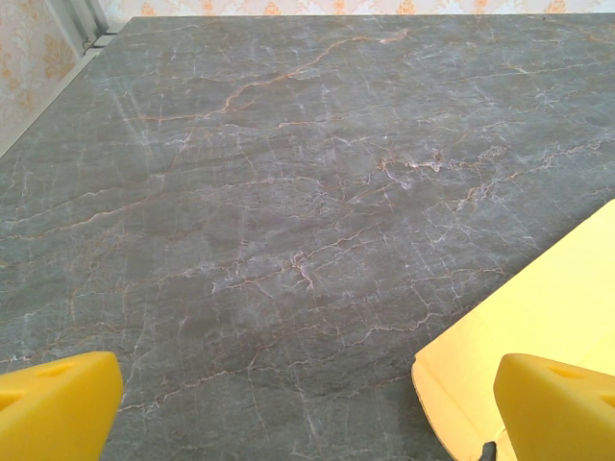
Measured from the camera, the closer of the point at (169, 218) and the point at (428, 426) is the point at (428, 426).
distance from the point at (169, 218) to the point at (531, 396) is roughly 19.6 cm
Of the point at (47, 241) and the point at (406, 403), the more remote from the camera is the point at (47, 241).
Taking the point at (531, 396) as the reference, the point at (364, 147) is farther away by 17.0 cm.
The point at (453, 150) appears at a camera distance of 24.3 cm.
Taking depth into account, the point at (406, 403) and the point at (453, 150) are 16.2 cm apart.
